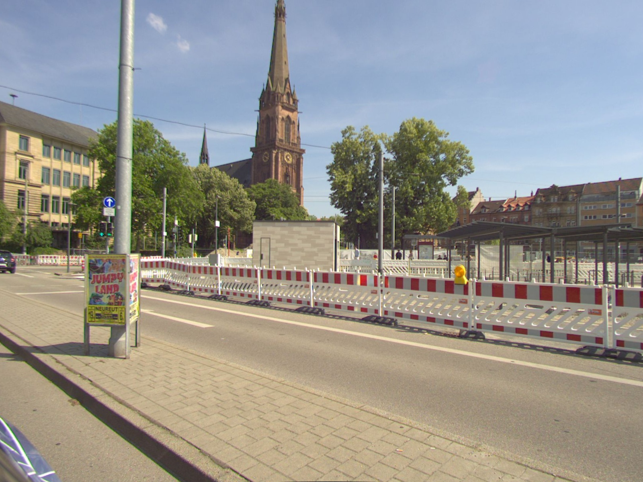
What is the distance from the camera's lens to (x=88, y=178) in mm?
73447

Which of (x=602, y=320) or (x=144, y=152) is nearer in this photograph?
(x=602, y=320)

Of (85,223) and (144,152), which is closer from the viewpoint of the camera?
(85,223)

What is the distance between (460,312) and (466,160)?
47211 millimetres

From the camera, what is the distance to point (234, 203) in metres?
69.5

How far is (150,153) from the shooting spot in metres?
62.9

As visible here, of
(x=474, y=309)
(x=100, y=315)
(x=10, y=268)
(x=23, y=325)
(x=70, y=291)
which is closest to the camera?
(x=23, y=325)

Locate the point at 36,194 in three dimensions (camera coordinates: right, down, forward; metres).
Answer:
(-44.51, -7.08, 63.97)

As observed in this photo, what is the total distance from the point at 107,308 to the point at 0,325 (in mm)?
3244

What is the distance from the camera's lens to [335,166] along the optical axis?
61.7 m

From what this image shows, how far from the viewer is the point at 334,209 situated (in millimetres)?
59724

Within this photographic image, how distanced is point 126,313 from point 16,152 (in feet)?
222

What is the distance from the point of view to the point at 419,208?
5461cm

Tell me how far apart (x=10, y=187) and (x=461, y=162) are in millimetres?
65816

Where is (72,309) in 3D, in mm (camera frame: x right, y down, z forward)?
(-6308, 1677, 10340)

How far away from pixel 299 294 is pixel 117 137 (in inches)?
406

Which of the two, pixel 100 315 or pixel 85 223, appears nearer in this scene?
pixel 100 315

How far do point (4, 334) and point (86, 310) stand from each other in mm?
3575

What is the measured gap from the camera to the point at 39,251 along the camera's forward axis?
2065 inches

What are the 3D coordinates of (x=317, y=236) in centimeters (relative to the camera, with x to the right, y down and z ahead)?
(-16, -20, 1769)

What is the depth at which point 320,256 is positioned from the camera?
17.6m

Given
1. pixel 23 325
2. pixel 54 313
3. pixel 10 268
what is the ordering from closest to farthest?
pixel 23 325 < pixel 54 313 < pixel 10 268

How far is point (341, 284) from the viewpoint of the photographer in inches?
387
